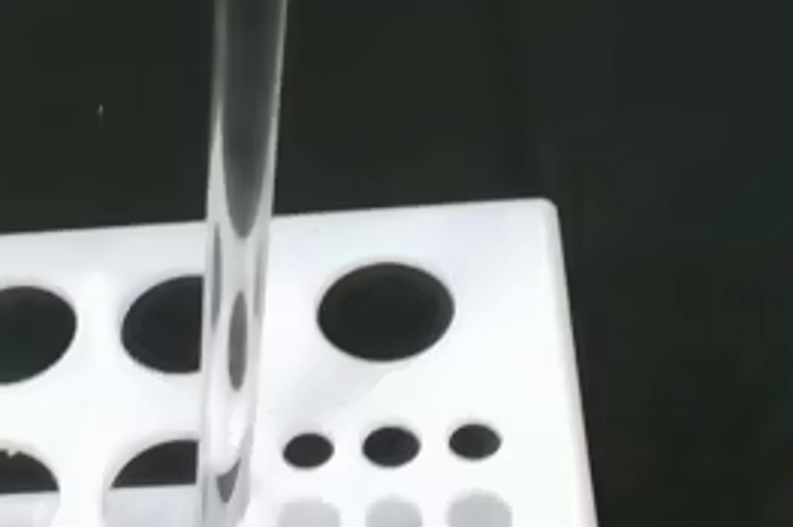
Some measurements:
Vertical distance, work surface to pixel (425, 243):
89 millimeters
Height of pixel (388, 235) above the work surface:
89 millimeters
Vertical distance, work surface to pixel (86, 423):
91 millimeters
